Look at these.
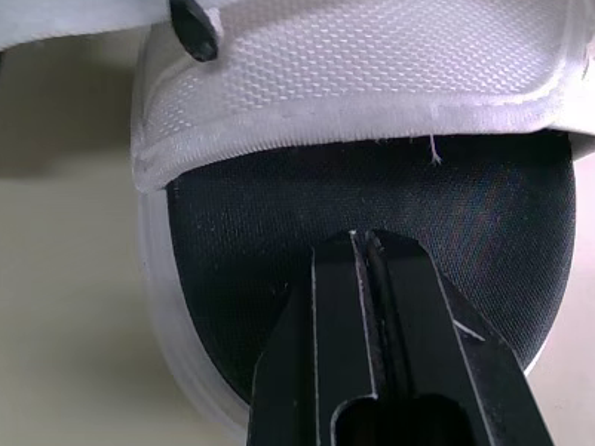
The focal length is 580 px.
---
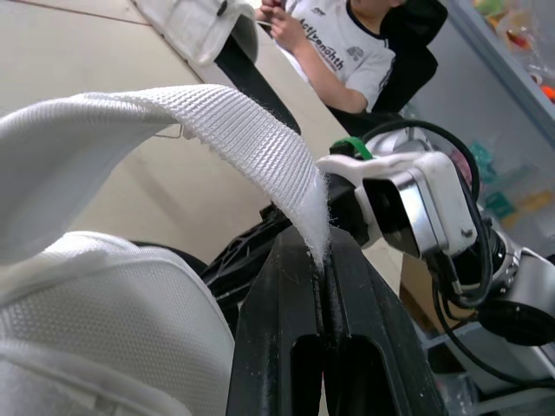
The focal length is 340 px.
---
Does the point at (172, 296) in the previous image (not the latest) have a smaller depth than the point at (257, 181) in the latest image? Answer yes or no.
No.

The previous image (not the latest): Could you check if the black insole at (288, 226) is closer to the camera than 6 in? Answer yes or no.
Yes.

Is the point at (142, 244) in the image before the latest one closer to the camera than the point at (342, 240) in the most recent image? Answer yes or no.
No.

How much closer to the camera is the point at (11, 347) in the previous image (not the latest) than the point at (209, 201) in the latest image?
5.7 in.

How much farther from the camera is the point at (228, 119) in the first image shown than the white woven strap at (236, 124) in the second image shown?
0.8 in.

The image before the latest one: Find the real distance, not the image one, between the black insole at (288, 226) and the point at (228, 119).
0.9 in.

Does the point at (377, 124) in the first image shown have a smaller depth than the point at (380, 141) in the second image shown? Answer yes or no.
Yes.

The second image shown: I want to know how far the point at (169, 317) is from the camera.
4.4 in.

